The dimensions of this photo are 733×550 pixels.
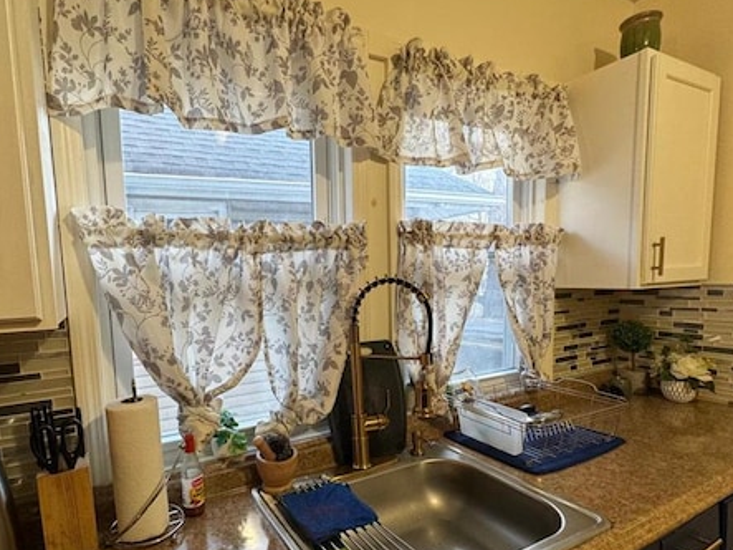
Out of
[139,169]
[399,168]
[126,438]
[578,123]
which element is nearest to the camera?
[126,438]

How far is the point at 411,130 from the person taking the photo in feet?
4.54

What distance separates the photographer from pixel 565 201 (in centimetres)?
178

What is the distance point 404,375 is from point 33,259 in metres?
1.06

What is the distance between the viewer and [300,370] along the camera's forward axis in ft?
3.89

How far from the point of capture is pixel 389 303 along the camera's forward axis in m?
1.40

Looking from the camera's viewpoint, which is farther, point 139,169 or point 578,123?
point 578,123

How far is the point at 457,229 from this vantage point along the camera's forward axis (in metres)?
1.49

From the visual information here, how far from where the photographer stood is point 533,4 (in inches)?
68.0

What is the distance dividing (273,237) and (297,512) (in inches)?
25.8

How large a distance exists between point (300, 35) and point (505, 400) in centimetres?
135

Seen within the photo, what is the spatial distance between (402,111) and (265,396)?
912 mm

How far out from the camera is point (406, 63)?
1.37m

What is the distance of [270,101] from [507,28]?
38.1 inches

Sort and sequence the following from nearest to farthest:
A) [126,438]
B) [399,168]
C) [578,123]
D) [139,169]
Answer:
[126,438] → [139,169] → [399,168] → [578,123]

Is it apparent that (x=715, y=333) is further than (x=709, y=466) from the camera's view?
Yes

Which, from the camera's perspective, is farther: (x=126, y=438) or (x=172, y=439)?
(x=172, y=439)

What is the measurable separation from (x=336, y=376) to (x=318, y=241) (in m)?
0.37

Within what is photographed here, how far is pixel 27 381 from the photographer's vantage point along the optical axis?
848 millimetres

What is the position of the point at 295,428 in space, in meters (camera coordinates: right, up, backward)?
(-0.21, -0.44, -1.21)

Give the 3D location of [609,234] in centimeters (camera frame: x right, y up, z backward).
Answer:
(82, 13, -165)

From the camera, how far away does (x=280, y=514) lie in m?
0.94

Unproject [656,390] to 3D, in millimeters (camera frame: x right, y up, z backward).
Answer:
(1174, -488, -1933)
